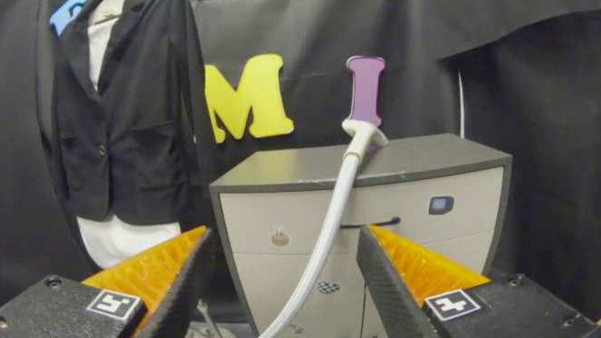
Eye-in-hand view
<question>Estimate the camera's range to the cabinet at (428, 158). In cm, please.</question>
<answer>Estimated at 53.1 cm.</answer>
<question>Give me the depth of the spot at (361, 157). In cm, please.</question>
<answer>Around 48.5 cm.</answer>
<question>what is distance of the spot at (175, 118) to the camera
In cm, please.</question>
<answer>Its depth is about 56.9 cm.</answer>
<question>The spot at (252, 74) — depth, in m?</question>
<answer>About 0.969 m from the camera.</answer>
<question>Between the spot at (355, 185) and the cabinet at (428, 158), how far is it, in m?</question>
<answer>Just about 0.172 m.</answer>
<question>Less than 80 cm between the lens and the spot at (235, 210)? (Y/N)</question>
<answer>Y</answer>
